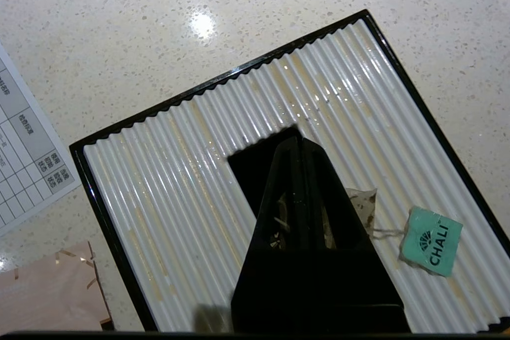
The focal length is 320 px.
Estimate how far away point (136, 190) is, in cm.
11.9
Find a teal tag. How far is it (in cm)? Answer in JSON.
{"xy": [432, 236], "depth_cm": 11.7}
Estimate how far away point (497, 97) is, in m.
0.290
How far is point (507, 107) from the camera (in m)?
0.289
